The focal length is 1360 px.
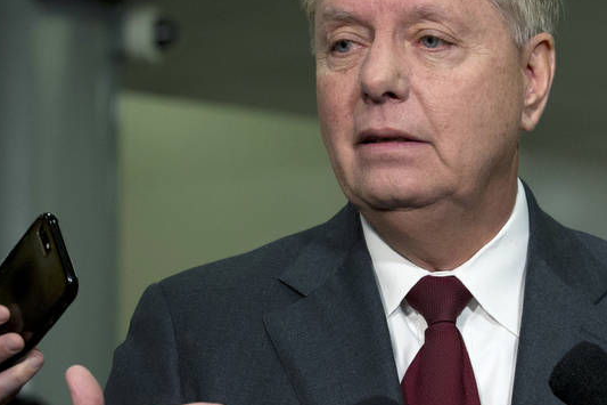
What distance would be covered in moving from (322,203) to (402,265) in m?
9.03

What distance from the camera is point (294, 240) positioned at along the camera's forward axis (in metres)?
1.85

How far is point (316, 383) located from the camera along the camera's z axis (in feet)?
5.33

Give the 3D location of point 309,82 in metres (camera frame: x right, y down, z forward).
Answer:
(0.04, -0.76, 8.73)

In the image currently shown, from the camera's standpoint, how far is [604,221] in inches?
448

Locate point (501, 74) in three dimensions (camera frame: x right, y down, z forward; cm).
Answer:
(26, -17, 177)

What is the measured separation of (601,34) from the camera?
7.51 meters

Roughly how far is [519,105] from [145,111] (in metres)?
8.72

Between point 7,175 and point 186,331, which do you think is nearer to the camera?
point 186,331

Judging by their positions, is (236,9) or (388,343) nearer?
(388,343)

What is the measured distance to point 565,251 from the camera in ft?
5.81

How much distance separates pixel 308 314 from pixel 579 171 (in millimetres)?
9646

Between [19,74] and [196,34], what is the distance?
2.25 m

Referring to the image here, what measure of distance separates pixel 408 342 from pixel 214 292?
257mm

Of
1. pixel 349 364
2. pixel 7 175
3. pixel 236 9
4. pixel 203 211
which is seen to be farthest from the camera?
pixel 203 211

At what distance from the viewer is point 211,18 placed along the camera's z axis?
23.7ft

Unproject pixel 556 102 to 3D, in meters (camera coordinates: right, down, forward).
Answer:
(1.71, -0.68, 9.17)

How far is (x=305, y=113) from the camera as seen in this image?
9591 millimetres

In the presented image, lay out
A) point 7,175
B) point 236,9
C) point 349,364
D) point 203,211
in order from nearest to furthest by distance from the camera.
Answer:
point 349,364, point 7,175, point 236,9, point 203,211

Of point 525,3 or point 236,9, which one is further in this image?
point 236,9

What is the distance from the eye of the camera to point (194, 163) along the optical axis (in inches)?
419

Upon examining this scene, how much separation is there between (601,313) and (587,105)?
25.5 feet

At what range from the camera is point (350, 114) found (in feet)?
5.71
